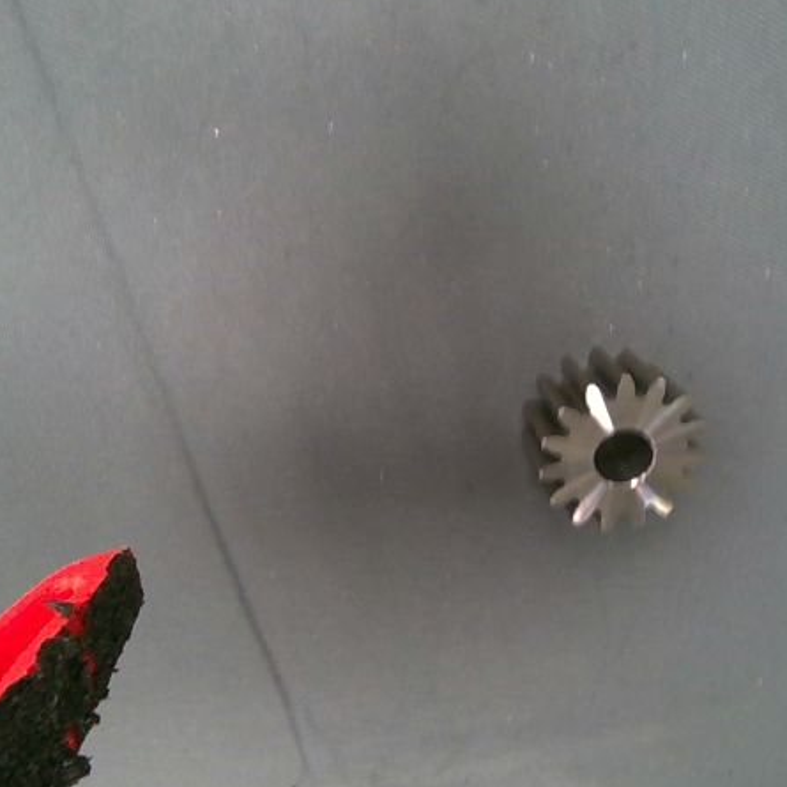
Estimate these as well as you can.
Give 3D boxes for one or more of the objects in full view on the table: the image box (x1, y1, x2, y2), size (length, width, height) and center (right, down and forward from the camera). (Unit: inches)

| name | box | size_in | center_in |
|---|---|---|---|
| metal pinion gear | [525, 350, 702, 532] | [1.5, 1.5, 1.1] | [2.2, 0.4, 7.2] |

